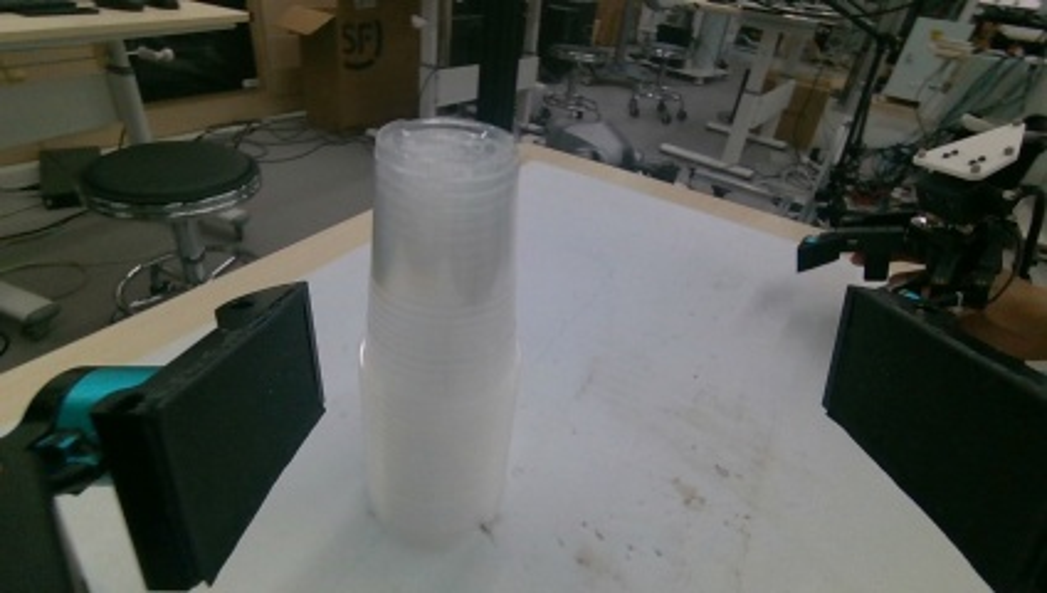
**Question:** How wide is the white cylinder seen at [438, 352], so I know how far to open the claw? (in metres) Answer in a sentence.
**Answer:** In reality, the white cylinder seen at [438, 352] is 0.058 metres wide.

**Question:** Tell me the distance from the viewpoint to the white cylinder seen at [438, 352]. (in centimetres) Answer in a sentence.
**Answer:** The depth of the white cylinder seen at [438, 352] is 20.0 centimetres.

